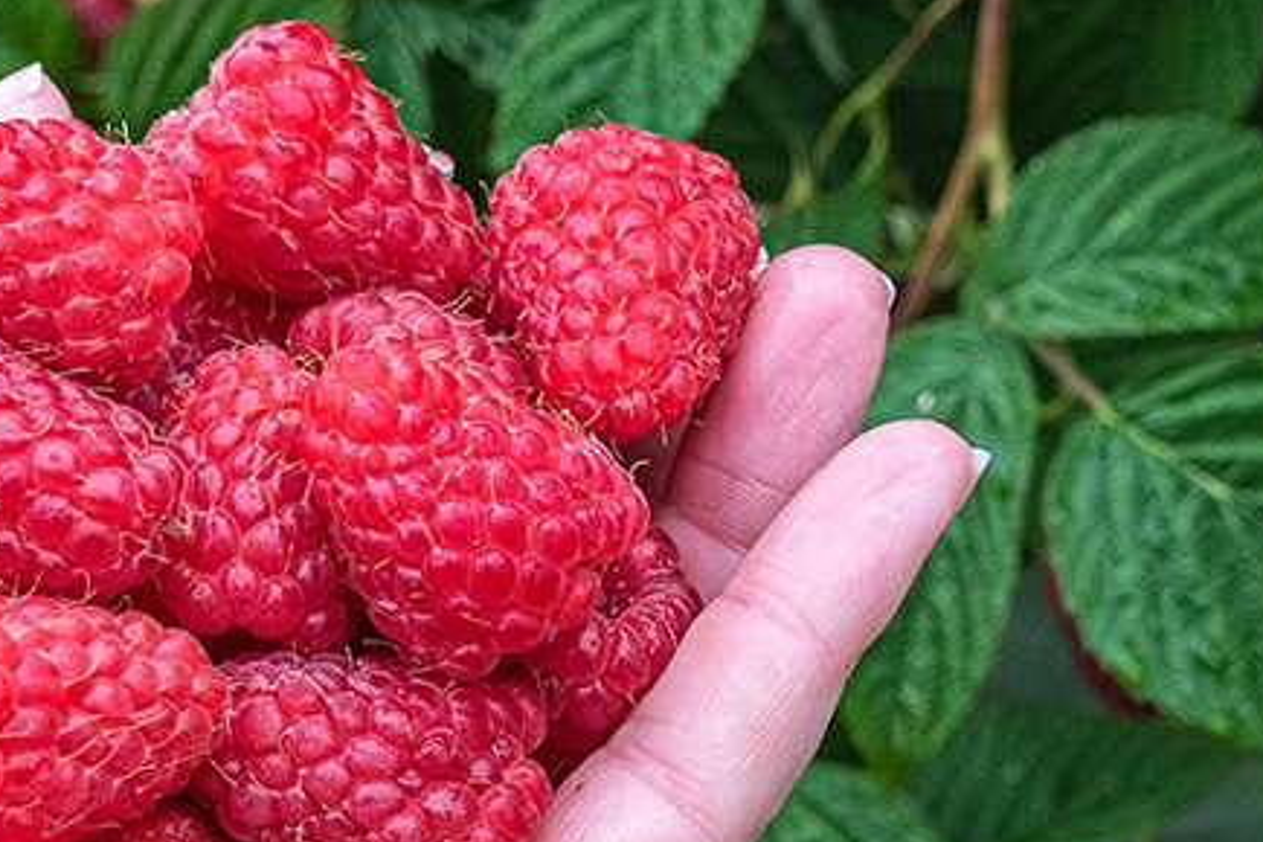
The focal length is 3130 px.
est. distance the cluster of berries seen at [251, 509] to the green leaf seen at [965, 556] (centimetres)	6.4
